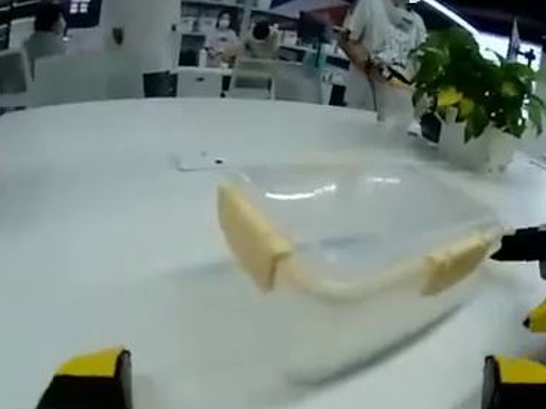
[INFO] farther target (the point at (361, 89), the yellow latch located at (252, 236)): point at (361, 89)
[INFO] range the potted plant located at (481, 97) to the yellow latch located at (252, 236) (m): 0.650
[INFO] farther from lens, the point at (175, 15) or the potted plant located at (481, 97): point at (175, 15)
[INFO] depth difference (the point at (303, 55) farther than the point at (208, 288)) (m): 4.252
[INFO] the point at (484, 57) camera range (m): 0.523
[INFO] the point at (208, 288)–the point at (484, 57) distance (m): 0.713
